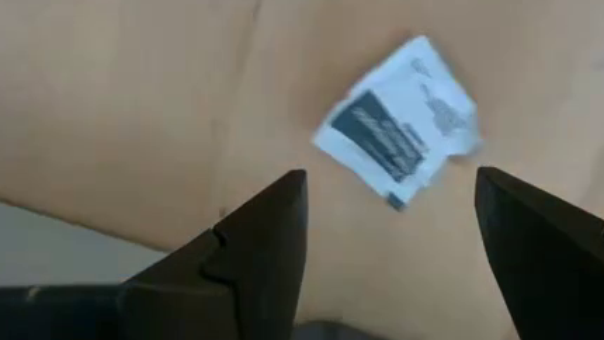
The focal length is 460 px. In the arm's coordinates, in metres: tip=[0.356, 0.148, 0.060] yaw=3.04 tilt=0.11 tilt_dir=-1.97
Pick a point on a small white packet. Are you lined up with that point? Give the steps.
Small white packet: at (401, 125)
Going straight down, the gripper lands at: (370, 119)
Error right in the image: about 0.011 m
Error up in the image: about -0.003 m
Image right, in the arm's axes = (cos(yaw), sin(yaw)) = (cos(3.04), sin(3.04)) = (-0.995, 0.101)
Image up, in the arm's axes = (-sin(yaw), cos(yaw)) = (-0.101, -0.995)
Move = error right * image right + error up * image up = 0.011 * (-0.995, 0.101) + (-0.003) * (-0.101, -0.995) = (-0.011, 0.004) m
Goal = tip + move = (0.356, 0.148) + (-0.011, 0.004) = (0.345, 0.152) m
Length of the move = sqrt((-0.011)^2 + 0.004^2) = 0.012 m
Lined up (within 0.02 m)? 0.012 < 0.02, so yes
